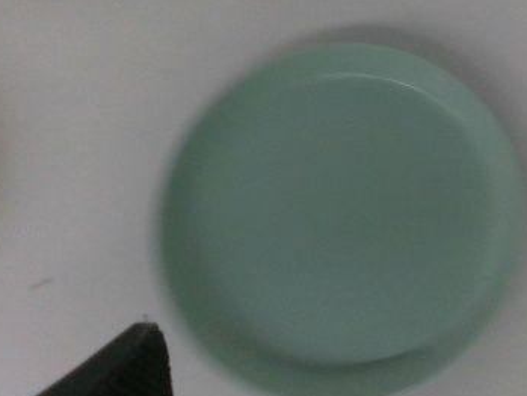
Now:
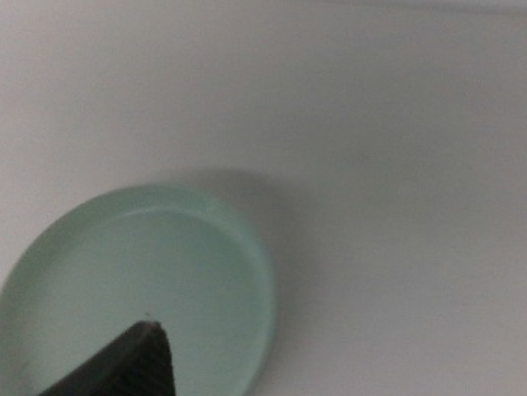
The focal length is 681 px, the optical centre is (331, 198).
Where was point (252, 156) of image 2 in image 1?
out of view
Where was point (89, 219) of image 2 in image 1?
out of view
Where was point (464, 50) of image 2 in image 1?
out of view
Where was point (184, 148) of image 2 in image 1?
out of view
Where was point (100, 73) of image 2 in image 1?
out of view
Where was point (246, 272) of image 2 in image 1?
out of view
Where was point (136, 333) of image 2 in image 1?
on the gripper
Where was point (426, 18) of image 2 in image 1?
out of view
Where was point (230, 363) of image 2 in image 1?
out of view
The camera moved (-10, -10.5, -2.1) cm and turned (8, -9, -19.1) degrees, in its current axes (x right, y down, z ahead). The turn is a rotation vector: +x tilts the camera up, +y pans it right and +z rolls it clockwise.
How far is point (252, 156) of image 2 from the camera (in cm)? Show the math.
Same point in image 1: out of view, so can't triangulate
Depth by eye ≈ 51.7 cm
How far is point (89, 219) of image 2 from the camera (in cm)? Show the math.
Same point in image 1: out of view, so can't triangulate
Depth by eye ≈ 48.6 cm
